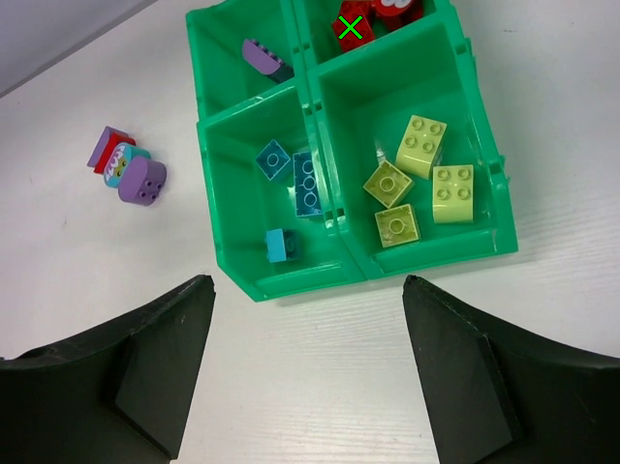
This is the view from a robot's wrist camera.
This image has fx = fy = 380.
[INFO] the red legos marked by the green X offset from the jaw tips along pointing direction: 29.2cm
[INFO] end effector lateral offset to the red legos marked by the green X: Right: 3.9cm
